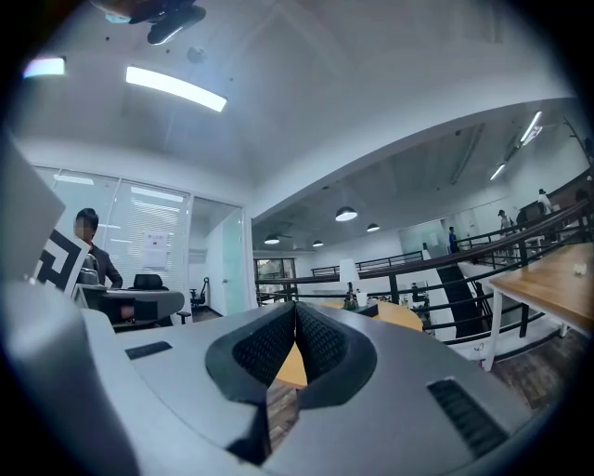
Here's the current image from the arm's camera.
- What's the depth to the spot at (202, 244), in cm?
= 431.0
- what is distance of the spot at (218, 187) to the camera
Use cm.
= 218.5
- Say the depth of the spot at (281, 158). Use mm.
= 2265
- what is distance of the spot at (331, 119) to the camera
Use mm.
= 1616
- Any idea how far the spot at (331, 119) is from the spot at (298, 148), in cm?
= 66.4
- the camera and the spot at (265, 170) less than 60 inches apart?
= No
